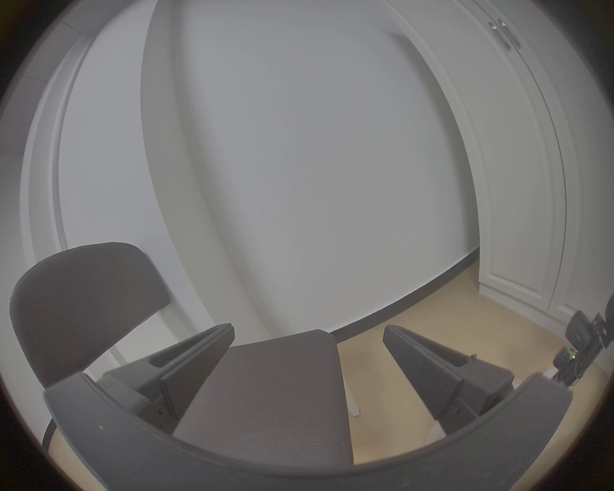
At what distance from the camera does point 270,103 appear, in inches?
20.7
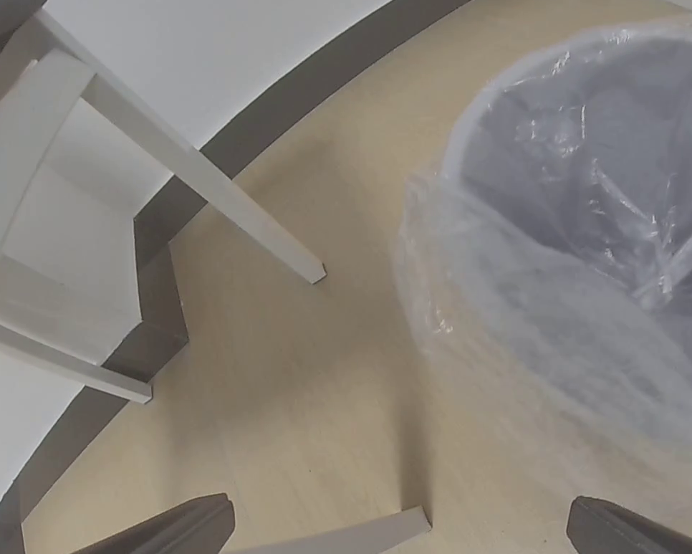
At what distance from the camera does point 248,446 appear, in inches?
17.4
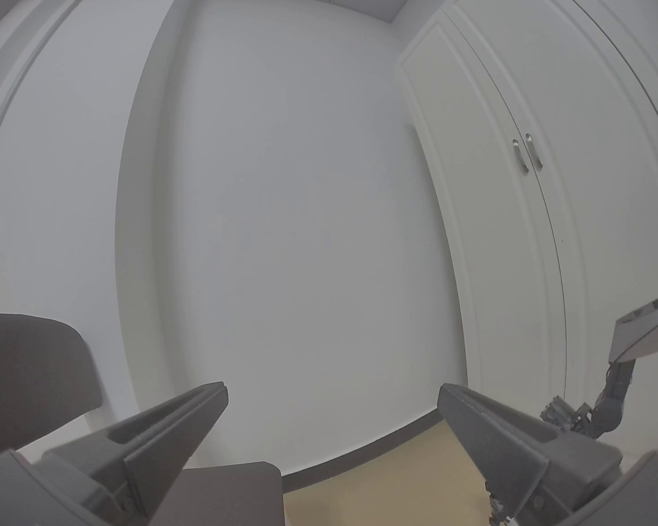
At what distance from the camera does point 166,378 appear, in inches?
22.7
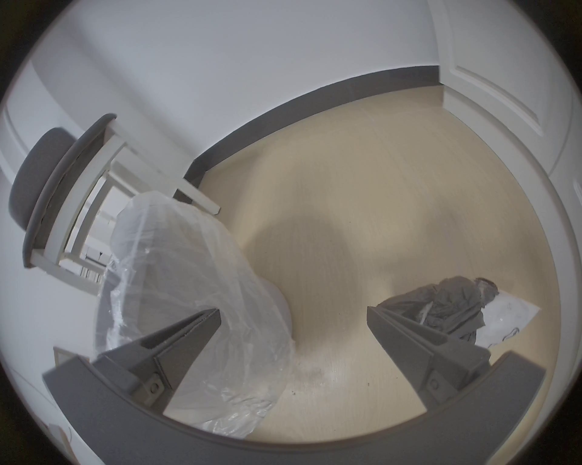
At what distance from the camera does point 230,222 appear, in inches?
17.5
